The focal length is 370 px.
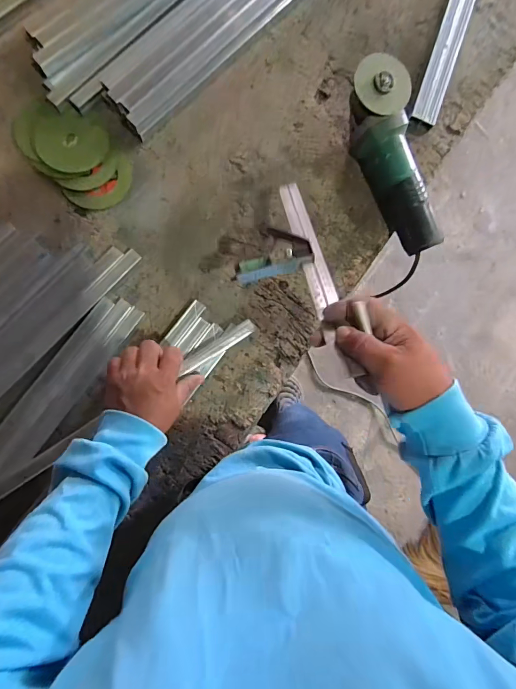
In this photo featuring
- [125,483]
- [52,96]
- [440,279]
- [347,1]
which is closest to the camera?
[125,483]

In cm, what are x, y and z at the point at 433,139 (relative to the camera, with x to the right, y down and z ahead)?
(29.1, -34.1, 61.0)

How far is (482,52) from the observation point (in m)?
0.631

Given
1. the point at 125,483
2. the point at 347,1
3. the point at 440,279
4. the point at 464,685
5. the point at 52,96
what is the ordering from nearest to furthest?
the point at 464,685 → the point at 125,483 → the point at 52,96 → the point at 347,1 → the point at 440,279

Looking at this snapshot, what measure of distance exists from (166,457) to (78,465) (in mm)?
168

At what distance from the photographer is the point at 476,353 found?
1403 mm

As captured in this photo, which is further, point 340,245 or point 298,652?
point 340,245

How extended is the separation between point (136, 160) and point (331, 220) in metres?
0.312

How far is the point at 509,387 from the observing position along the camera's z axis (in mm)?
1384

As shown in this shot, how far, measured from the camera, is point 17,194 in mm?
525

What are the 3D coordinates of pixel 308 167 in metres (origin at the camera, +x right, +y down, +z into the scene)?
(0.081, -0.282, 0.585)

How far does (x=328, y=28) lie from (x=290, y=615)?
78.7 cm

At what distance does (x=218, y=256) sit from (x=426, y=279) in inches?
41.41

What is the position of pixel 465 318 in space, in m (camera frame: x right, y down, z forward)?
(0.754, -0.095, 1.335)

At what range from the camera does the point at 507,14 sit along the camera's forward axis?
63.3cm

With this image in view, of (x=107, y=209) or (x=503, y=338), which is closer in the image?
(x=107, y=209)

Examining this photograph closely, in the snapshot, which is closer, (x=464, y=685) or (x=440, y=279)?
(x=464, y=685)

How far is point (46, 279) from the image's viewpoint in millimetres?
513

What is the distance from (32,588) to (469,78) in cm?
91.6

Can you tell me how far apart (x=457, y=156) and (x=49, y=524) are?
1.710 meters

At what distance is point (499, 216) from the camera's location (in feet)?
4.605

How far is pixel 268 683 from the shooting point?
19.9cm

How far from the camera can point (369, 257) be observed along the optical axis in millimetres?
584
